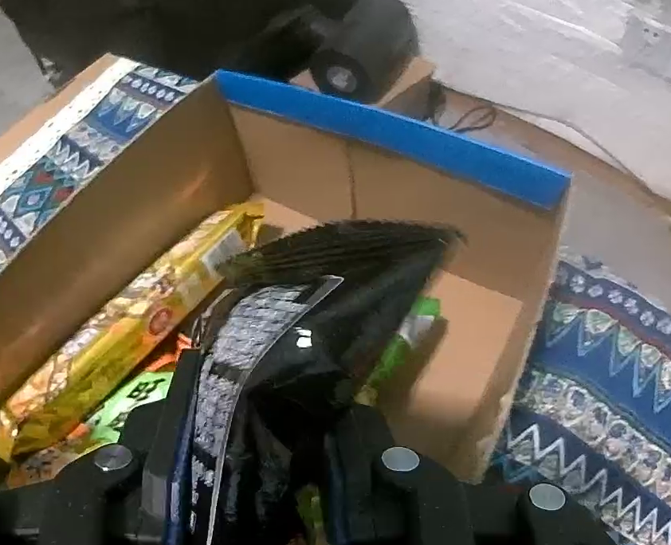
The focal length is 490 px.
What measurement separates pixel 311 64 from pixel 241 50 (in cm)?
12.0

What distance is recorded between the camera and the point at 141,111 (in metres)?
0.407

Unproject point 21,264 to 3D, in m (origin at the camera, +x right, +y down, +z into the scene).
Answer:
(-0.158, -0.003, 0.214)

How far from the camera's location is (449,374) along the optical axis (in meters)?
0.265

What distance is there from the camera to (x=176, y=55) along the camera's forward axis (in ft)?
2.094

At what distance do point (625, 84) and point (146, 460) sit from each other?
0.842 metres

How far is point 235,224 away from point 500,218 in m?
0.152

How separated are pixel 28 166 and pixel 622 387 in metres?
0.495

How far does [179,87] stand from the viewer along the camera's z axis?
0.421 meters

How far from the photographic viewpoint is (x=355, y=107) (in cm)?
24.4

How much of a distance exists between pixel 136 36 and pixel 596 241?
0.780 metres

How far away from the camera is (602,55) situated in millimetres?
650

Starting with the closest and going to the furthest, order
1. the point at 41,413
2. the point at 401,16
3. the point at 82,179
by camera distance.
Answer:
1. the point at 41,413
2. the point at 82,179
3. the point at 401,16

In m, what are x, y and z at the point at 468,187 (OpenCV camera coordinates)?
(0.068, -0.042, 0.242)

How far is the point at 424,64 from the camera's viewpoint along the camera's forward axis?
861 mm

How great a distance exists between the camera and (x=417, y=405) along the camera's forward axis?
0.840 feet

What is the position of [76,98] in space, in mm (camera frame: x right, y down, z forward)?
(-261, -179, 432)

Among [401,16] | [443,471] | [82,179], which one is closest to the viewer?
[443,471]

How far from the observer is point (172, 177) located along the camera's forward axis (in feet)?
0.904

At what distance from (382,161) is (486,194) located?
6.0 cm

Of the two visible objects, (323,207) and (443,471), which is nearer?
(443,471)

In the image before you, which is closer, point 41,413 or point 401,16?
point 41,413

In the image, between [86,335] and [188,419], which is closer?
[188,419]
